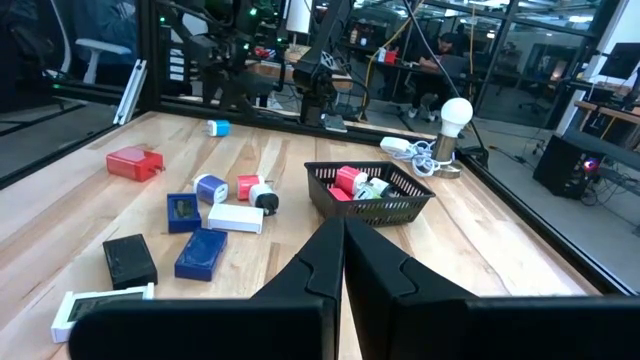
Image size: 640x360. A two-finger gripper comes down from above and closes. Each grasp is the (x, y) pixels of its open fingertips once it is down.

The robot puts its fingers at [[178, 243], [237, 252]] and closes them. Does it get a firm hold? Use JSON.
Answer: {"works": true}

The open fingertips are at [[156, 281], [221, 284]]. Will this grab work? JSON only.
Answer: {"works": false, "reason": "slips"}

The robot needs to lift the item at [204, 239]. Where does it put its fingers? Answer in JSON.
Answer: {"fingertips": [[175, 252], [231, 261]]}

